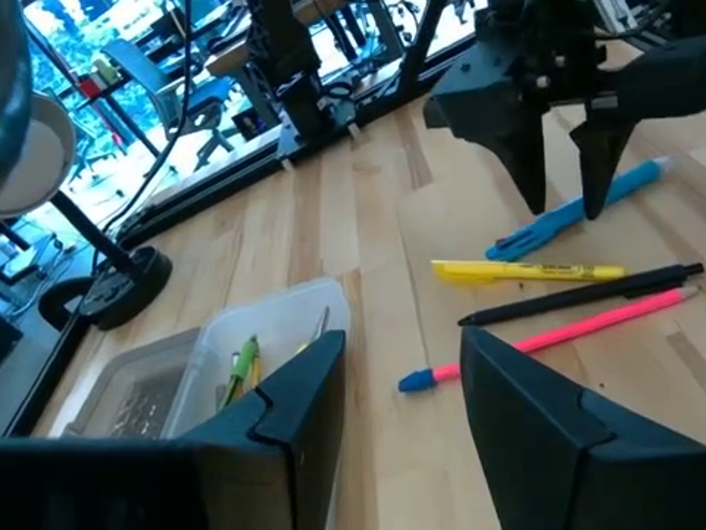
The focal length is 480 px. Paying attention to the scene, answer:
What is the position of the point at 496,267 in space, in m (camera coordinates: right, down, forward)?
(0.103, 0.002, 0.339)

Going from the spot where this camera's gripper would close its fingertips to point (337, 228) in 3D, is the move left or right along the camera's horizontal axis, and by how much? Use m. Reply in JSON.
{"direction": "left", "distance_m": 0.028}

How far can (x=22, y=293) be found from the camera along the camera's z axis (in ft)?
11.796

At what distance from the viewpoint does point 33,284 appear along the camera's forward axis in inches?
142.99

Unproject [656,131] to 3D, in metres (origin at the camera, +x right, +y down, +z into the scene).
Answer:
(0.240, -0.105, 0.370)

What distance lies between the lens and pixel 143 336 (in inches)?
21.40

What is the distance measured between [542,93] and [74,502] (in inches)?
12.20

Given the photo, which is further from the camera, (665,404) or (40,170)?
(40,170)

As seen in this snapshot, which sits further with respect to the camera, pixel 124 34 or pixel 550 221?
pixel 124 34

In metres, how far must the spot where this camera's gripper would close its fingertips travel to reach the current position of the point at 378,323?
0.263

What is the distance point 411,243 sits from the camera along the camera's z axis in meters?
0.423

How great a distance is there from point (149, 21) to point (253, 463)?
402.3cm

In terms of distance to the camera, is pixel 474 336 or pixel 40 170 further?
pixel 40 170

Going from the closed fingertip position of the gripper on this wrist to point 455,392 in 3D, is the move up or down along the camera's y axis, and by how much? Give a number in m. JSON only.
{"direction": "down", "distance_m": 0.059}

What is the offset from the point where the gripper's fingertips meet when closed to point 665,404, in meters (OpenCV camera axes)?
(0.142, 0.048, 0.120)

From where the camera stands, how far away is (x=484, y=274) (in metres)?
0.343

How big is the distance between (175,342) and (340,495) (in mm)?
237

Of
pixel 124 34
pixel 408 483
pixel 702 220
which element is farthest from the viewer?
pixel 124 34

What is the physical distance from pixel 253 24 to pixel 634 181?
46.0 centimetres

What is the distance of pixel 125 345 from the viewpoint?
549 millimetres

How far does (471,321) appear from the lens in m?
0.320

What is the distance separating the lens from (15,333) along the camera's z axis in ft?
10.311

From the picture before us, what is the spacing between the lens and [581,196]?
344 mm

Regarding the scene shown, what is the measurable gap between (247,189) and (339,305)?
1.315 feet

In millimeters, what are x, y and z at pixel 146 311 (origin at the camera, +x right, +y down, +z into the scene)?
(-253, 57, 586)

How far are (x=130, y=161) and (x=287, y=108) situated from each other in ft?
11.967

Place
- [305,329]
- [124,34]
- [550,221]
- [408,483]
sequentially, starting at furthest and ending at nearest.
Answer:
1. [124,34]
2. [305,329]
3. [550,221]
4. [408,483]
